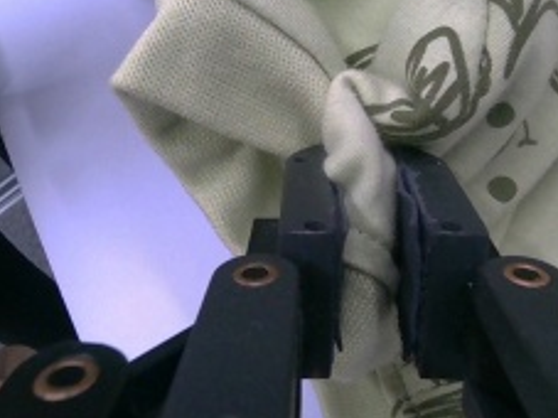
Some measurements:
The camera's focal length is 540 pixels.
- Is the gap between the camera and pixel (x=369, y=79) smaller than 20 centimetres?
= yes
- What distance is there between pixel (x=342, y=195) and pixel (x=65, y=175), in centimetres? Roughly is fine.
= 16
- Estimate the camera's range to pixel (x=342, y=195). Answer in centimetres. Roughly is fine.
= 9
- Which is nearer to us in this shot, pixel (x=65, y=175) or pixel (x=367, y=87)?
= pixel (x=367, y=87)
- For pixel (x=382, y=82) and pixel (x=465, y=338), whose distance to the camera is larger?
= pixel (x=382, y=82)
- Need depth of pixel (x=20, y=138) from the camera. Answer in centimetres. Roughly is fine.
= 24
